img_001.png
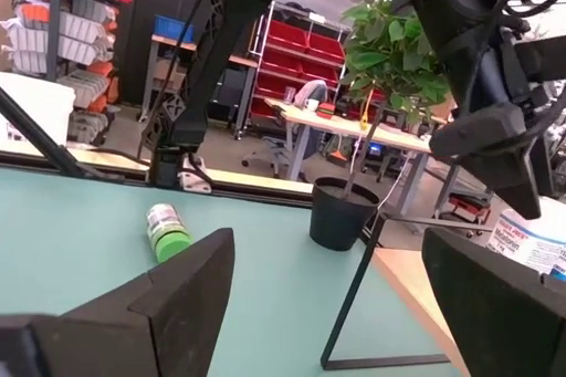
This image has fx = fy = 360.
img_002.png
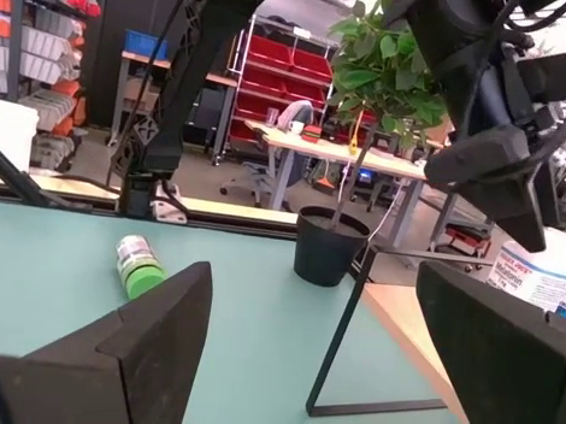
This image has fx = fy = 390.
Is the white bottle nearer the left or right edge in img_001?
right
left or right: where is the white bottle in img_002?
right
